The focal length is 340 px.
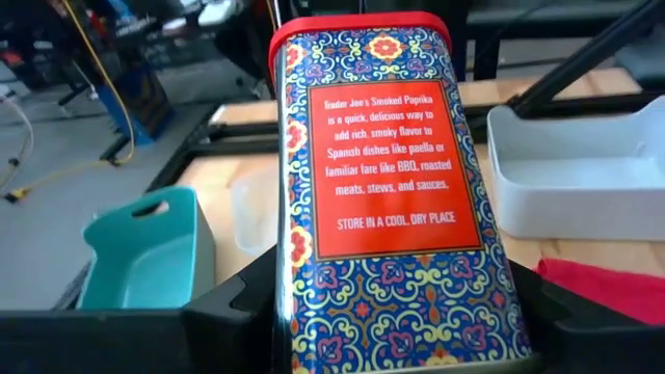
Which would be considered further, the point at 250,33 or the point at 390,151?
the point at 250,33

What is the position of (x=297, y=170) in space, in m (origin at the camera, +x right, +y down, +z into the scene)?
(-0.008, -0.004, 0.070)

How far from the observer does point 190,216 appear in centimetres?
43.7

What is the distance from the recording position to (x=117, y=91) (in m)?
2.264

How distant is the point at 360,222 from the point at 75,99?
4.653 metres

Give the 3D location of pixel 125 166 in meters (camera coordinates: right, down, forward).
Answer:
(-1.507, -0.170, 2.392)

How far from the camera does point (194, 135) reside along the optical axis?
0.624 m

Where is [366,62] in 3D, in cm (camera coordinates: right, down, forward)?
(0.7, -3.1, 8.1)

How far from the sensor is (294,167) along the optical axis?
0.071m

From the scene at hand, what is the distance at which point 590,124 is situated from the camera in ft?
1.237

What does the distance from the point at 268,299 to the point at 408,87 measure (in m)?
0.055

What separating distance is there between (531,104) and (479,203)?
1.359 feet

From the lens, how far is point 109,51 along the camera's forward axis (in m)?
1.933

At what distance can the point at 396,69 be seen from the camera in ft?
0.261

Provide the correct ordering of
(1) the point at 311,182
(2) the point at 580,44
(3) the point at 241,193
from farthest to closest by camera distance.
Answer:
(2) the point at 580,44, (3) the point at 241,193, (1) the point at 311,182

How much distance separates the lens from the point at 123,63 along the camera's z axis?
2323 millimetres

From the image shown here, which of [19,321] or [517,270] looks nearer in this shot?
[19,321]

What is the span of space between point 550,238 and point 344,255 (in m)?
0.354

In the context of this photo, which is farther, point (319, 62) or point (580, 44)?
point (580, 44)

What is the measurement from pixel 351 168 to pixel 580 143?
433 millimetres

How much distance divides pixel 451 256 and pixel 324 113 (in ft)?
0.130

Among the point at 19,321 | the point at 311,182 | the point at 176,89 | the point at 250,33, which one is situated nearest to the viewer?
the point at 19,321

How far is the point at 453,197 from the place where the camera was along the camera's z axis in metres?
0.067
